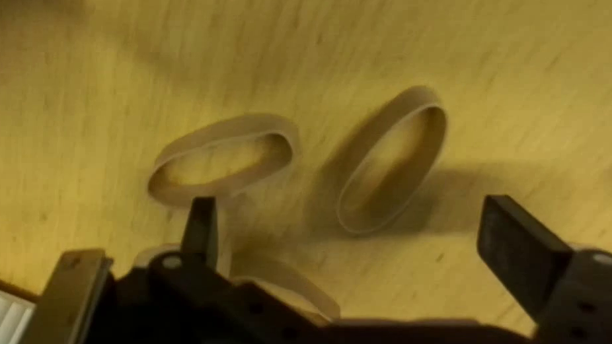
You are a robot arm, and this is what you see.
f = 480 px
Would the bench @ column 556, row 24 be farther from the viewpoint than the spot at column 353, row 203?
nope
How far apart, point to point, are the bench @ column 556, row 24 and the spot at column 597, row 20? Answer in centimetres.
1.1 centimetres
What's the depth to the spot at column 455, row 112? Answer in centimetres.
16.3 centimetres
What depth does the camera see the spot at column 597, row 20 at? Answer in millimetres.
147 millimetres
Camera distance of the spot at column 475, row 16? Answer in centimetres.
14.5 centimetres
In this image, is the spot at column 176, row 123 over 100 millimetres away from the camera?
yep
